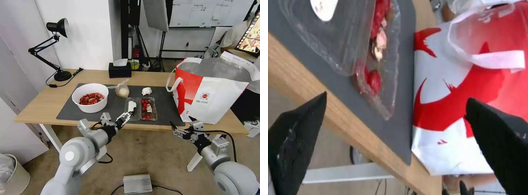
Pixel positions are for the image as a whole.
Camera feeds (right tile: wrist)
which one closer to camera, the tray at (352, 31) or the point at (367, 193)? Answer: The tray at (352, 31).
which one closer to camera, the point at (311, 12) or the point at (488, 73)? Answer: The point at (311, 12).
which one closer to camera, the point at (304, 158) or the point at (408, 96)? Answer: The point at (304, 158).
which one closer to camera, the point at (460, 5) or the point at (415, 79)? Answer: The point at (415, 79).
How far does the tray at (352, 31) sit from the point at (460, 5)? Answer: About 2.096 meters.
